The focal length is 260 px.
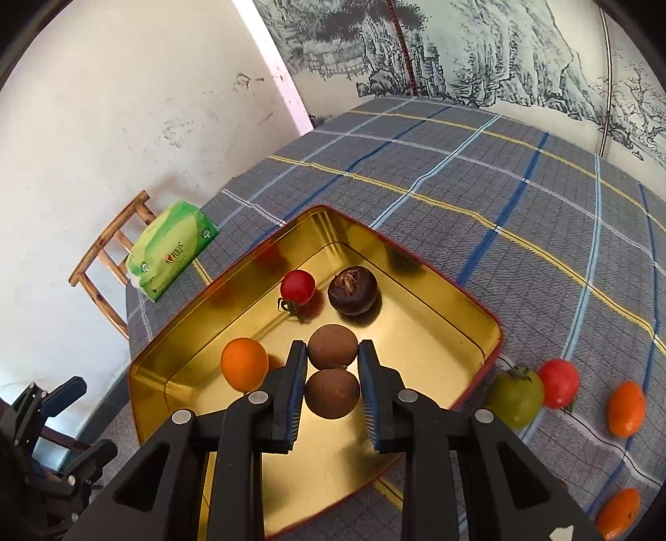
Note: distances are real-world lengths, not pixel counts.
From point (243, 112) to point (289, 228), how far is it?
2.884 ft

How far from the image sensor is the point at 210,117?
2.336 ft

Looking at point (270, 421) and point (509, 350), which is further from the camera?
point (509, 350)

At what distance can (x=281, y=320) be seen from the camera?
21.5 centimetres

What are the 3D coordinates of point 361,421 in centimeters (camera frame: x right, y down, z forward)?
(1.9, 9.0, 14.8)

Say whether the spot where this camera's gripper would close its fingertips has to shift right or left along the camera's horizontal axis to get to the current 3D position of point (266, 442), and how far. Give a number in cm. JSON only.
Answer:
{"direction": "left", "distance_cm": 2.0}

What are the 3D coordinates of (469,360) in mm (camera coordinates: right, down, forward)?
(91, 51, 146)

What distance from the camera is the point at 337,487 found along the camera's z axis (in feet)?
0.407

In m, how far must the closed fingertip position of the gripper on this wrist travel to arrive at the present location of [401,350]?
0.062

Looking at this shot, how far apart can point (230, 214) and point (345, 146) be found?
0.688 ft

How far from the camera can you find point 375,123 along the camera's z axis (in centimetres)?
40.3

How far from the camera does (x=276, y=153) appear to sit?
1.436 ft

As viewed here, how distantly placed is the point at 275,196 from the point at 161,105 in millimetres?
732

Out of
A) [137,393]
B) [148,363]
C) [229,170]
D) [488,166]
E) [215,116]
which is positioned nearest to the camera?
[137,393]

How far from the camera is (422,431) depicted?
0.198 ft

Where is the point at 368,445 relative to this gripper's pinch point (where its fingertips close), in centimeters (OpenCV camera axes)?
(2.2, 6.7, 0.8)

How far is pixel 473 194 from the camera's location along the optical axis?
0.229m

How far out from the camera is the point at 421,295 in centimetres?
17.3

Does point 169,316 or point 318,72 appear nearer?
point 169,316

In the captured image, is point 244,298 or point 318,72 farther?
point 318,72

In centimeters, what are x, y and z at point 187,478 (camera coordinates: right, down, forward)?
(-3.8, 5.1, 4.4)

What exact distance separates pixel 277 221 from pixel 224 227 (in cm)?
9.3

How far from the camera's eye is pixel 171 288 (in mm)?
292

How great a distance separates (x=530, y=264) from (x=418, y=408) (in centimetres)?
17.7

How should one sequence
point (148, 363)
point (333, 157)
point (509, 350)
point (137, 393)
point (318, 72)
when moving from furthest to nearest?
point (318, 72) → point (333, 157) → point (148, 363) → point (137, 393) → point (509, 350)

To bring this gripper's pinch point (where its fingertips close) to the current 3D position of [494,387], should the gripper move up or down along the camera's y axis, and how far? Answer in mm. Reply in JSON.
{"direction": "down", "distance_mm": 22}

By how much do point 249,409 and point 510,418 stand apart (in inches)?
5.04
